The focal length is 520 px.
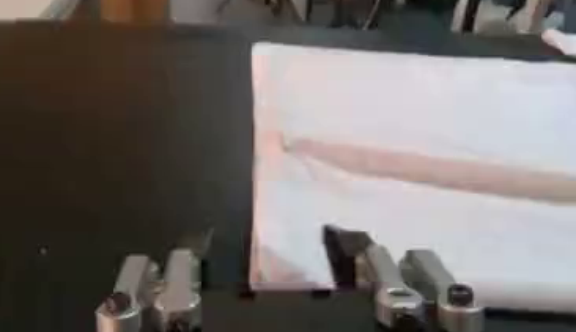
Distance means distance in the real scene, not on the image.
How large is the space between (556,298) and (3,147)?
0.345 meters

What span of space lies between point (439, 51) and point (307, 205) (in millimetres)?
353

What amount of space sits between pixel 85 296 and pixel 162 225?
0.200 feet

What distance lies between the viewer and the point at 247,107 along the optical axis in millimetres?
429

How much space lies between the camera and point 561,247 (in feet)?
0.948

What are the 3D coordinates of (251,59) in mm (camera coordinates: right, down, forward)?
(-38, -109, 517)

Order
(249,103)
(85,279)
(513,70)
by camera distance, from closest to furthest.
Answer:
(85,279), (249,103), (513,70)

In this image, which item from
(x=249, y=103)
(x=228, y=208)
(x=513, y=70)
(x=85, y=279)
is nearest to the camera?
(x=85, y=279)

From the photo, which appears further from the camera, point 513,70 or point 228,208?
point 513,70

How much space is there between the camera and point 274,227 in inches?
11.61

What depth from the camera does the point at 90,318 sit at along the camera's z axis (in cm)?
23.9

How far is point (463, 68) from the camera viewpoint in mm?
517

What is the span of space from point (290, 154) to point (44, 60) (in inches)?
10.82

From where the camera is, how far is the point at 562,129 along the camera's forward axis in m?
0.417

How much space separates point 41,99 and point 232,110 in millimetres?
157

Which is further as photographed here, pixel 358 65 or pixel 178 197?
pixel 358 65

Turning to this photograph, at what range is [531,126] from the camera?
41.7 centimetres

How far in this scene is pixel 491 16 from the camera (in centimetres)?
284.0

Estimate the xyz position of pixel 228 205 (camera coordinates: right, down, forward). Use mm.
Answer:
(-37, 24, 319)

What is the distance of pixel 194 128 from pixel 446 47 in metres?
0.340

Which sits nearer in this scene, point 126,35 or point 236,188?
point 236,188

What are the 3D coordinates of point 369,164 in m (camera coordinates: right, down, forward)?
(0.054, -0.002, 0.355)

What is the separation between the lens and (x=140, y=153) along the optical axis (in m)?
0.356
